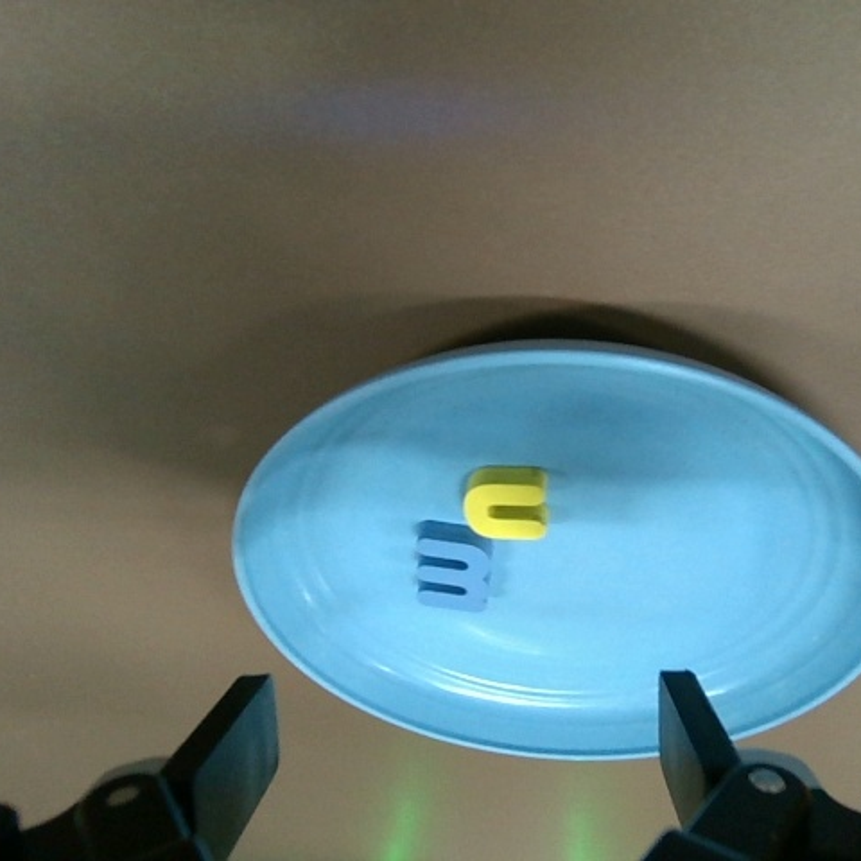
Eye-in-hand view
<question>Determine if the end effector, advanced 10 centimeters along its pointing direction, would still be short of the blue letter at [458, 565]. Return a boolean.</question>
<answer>False</answer>
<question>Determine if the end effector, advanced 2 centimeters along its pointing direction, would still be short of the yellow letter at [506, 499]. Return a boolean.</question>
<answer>True</answer>
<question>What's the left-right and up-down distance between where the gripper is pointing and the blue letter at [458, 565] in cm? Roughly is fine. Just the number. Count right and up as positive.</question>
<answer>-1, 1</answer>
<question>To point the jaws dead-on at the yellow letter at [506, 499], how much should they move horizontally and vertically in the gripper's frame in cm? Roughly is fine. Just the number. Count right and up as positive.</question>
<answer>1, 4</answer>
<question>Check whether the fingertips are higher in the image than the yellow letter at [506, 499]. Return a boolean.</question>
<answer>False</answer>
